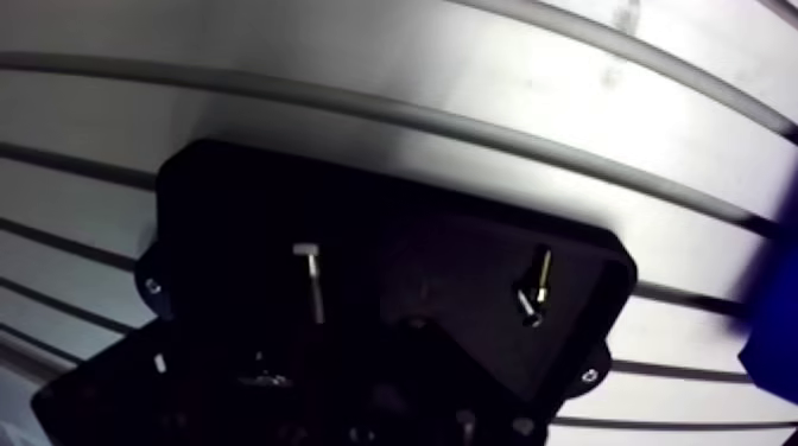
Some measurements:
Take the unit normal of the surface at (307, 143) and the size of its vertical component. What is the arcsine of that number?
About 90°.

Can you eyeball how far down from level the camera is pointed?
About 62°.

